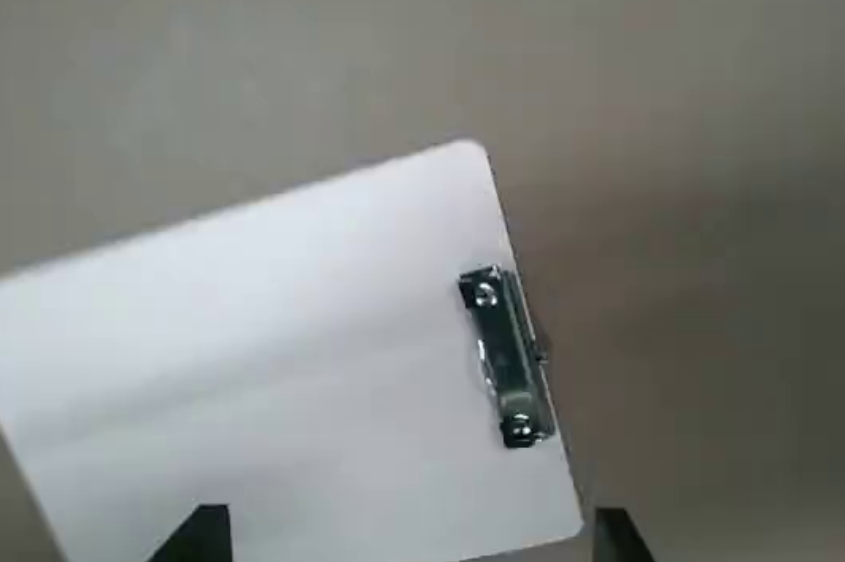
What width must the gripper clear to close on the metal clip at column 505, row 356?
29 mm

How long is the metal clip at column 505, row 356 in reality?
96 mm

